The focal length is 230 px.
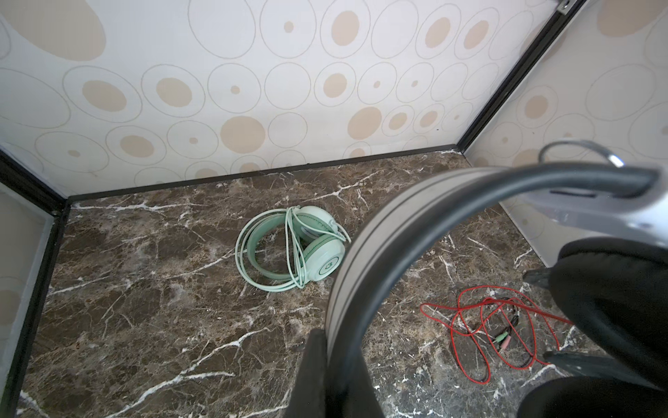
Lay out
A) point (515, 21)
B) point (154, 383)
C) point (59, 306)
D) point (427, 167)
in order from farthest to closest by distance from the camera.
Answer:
point (427, 167) → point (515, 21) → point (59, 306) → point (154, 383)

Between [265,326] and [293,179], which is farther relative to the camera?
[293,179]

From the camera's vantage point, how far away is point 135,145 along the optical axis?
509 mm

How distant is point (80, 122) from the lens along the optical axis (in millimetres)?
440

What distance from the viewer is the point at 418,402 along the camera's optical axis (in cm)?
43.3

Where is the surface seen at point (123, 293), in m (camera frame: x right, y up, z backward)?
(-0.400, -0.153, -0.450)

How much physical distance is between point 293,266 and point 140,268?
31.0 cm

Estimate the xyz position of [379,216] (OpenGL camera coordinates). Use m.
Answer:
(0.018, -0.003, -0.085)

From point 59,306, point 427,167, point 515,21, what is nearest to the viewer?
point 59,306

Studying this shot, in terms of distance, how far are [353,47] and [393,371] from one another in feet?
2.017

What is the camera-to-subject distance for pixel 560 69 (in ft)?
1.933

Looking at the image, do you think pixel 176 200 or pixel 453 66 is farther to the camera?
pixel 453 66

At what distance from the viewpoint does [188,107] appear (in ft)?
1.585

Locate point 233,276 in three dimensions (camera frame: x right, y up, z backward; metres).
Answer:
(-0.206, -0.133, -0.497)

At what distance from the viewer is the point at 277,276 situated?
0.472 m

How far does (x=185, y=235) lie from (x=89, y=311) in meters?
0.193

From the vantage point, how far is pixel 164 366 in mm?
403

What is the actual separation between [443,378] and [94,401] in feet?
1.973

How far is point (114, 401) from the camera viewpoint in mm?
372

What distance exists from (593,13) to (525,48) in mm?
122

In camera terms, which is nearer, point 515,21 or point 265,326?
point 265,326

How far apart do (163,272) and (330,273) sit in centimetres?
34.8

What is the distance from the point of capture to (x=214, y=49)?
16.47 inches
